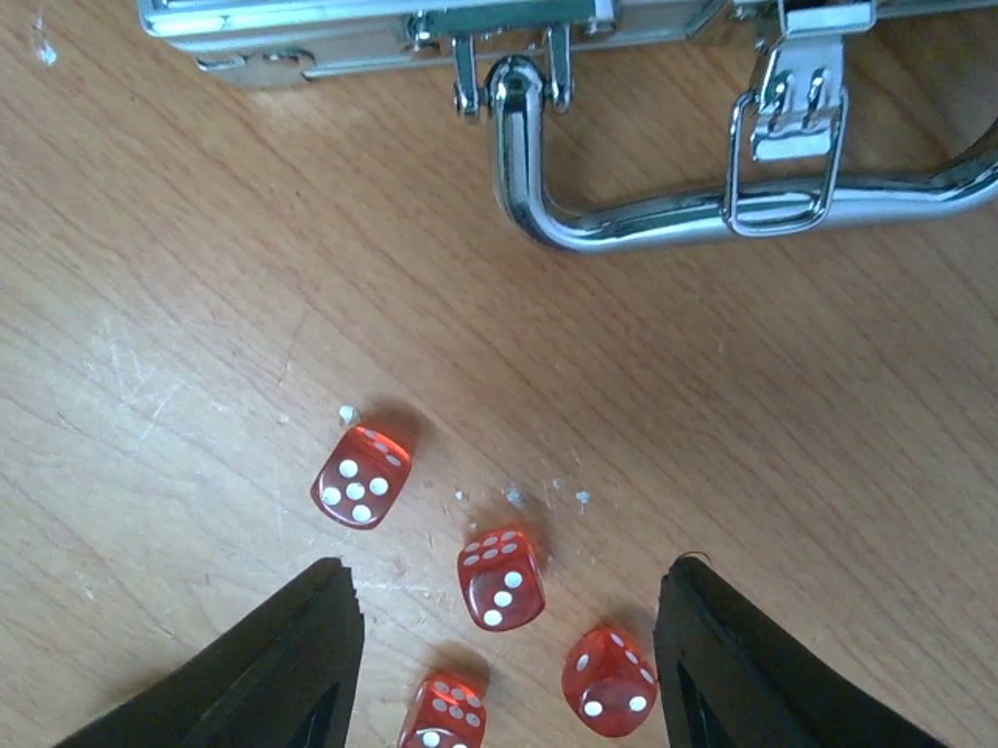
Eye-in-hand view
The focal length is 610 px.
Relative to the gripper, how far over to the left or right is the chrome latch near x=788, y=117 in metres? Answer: 0.047 right
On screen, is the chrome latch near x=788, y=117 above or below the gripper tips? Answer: above
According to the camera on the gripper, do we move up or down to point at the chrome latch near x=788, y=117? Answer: up
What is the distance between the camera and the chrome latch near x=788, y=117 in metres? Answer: 0.103
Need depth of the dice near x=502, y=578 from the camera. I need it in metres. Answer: 0.125
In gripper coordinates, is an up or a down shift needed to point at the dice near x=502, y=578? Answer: down
